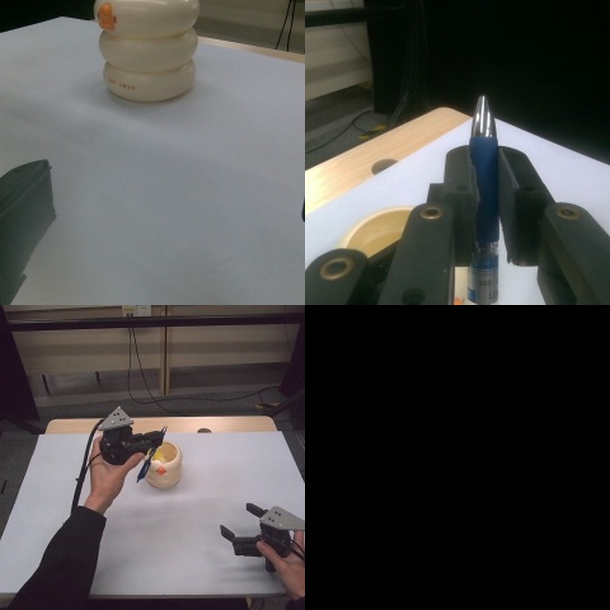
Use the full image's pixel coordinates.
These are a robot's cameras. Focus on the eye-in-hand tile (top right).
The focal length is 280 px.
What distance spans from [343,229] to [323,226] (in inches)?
0.93

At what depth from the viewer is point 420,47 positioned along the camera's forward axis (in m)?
1.37

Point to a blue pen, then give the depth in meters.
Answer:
(483, 191), 0.095 meters

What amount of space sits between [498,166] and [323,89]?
5.664 ft

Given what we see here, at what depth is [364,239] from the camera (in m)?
0.22

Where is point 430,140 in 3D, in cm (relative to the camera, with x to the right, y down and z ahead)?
(-5.3, -2.3, 53.6)

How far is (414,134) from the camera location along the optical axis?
549mm

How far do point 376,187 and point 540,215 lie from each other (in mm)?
340

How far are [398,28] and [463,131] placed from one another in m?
1.11

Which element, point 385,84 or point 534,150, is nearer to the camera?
point 534,150

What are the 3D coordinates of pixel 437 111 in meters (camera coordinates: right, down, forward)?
(-0.045, -0.095, 0.637)

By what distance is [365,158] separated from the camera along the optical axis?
47.0 cm

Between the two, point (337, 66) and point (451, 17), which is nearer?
point (451, 17)

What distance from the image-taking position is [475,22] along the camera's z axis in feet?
3.66

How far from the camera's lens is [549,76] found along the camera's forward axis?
0.97 metres

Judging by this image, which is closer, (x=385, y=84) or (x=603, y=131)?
(x=603, y=131)

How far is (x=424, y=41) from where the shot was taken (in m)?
1.36

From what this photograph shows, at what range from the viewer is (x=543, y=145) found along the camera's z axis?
51.8 cm
